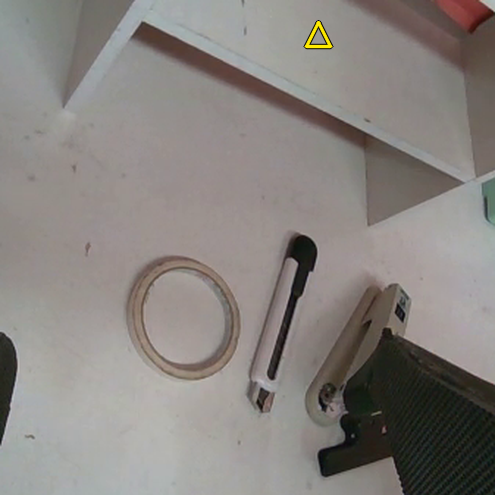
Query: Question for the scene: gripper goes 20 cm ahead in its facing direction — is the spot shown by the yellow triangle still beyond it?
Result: yes
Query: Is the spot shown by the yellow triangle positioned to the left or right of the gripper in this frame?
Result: right
